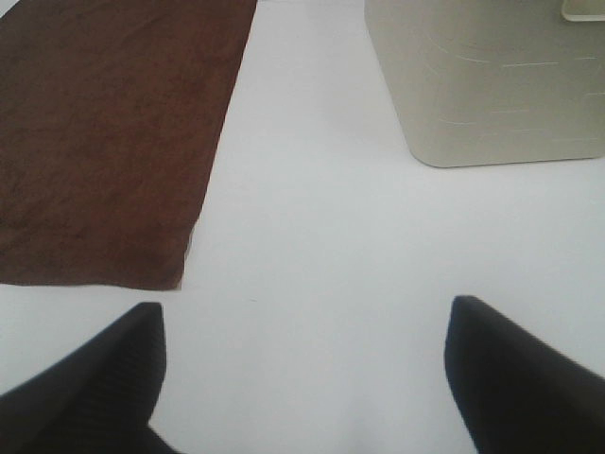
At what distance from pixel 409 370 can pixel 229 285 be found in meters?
0.15

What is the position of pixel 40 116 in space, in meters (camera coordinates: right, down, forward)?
(-0.277, -0.099, 0.503)

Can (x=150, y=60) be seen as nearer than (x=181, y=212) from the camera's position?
No

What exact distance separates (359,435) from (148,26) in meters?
0.54

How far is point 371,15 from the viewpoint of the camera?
0.59 metres

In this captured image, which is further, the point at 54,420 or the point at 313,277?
the point at 313,277

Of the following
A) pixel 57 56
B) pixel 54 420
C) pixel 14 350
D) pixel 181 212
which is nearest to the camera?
pixel 54 420

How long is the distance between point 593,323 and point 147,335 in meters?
0.37

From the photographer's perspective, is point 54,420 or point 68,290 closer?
point 54,420

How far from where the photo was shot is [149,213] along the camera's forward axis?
429 mm

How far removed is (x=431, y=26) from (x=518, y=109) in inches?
4.05

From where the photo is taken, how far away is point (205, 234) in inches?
16.39

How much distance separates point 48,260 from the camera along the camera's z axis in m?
0.40

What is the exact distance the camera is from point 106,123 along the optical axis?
0.50 metres

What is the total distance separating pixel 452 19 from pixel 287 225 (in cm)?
20.9

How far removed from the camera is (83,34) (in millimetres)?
596

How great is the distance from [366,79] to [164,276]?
325 mm

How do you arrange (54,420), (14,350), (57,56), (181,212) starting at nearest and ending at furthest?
(54,420) < (14,350) < (181,212) < (57,56)

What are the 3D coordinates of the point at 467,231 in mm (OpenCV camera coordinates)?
(146, 18, 422)

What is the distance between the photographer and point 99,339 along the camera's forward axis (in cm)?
9.6

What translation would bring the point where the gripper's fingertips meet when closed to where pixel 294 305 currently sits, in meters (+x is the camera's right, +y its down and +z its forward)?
(-0.007, 0.043, 0.254)

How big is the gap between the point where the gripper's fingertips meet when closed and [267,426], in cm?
23.0

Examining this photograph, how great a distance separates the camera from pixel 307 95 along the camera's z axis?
536 mm

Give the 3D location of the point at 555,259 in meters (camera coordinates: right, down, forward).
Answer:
(0.214, 0.041, 0.405)

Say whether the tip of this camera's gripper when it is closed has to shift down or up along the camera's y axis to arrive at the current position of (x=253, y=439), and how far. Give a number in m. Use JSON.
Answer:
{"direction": "down", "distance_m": 0.119}

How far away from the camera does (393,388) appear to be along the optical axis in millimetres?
336

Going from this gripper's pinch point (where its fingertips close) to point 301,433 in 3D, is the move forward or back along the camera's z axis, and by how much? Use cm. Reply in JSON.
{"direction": "forward", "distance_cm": 19.6}
